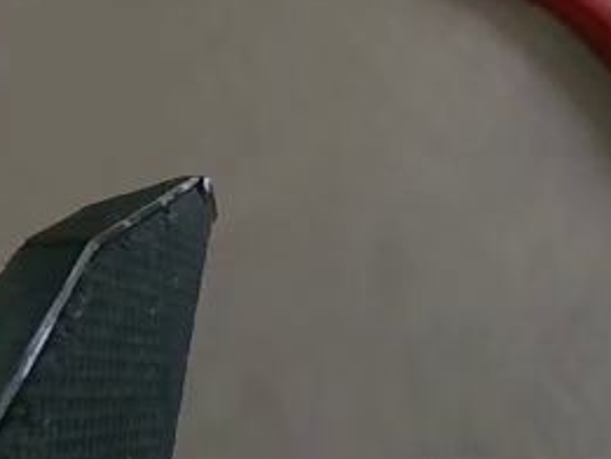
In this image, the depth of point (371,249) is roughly 0.132 m.
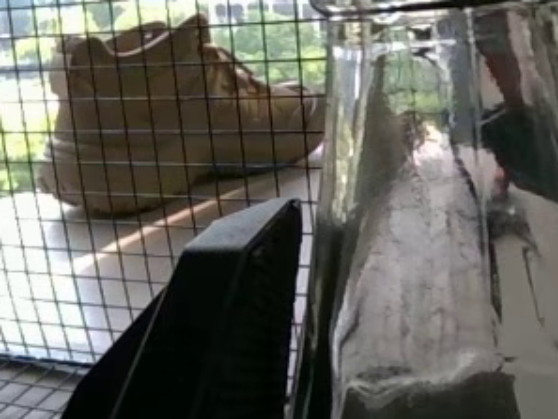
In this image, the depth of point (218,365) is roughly 0.071 m.
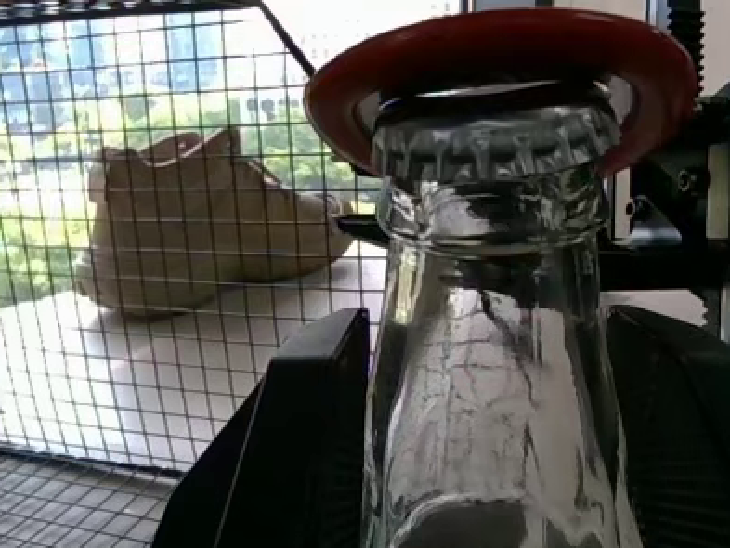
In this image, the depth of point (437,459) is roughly 0.090 m.
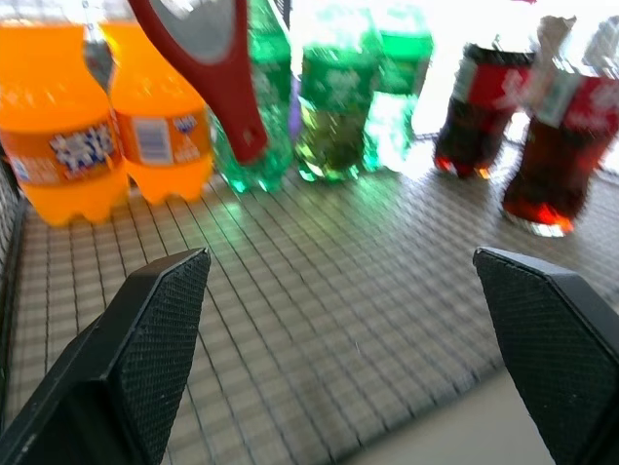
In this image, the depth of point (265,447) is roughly 0.139 m.
